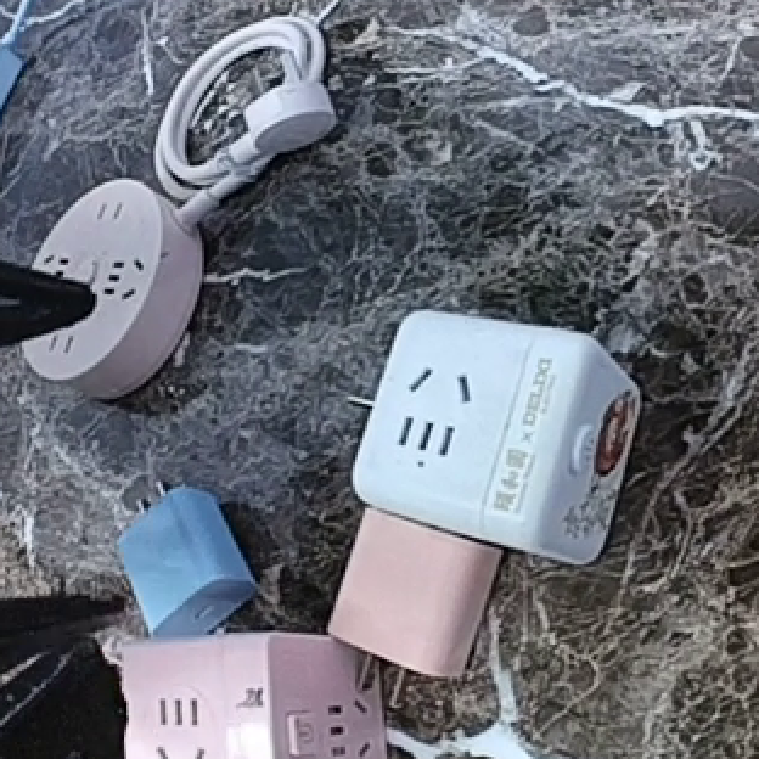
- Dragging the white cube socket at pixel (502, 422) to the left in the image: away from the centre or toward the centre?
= toward the centre
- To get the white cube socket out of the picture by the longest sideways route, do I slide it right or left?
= left
